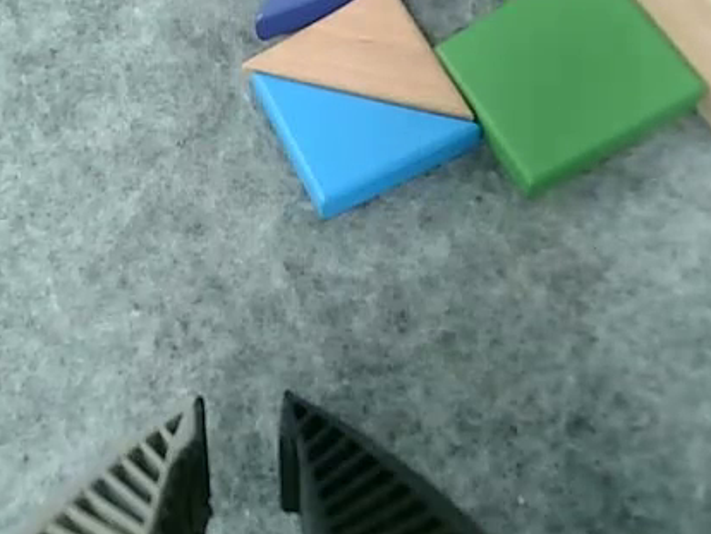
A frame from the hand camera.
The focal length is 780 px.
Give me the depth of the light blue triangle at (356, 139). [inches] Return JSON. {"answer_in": 6.0}
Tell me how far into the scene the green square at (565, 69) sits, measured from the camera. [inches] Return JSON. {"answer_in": 6.0}
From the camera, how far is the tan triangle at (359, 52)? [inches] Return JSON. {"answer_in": 6.2}
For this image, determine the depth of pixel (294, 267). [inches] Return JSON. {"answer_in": 6.2}
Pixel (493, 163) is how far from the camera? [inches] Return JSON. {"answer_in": 6.3}
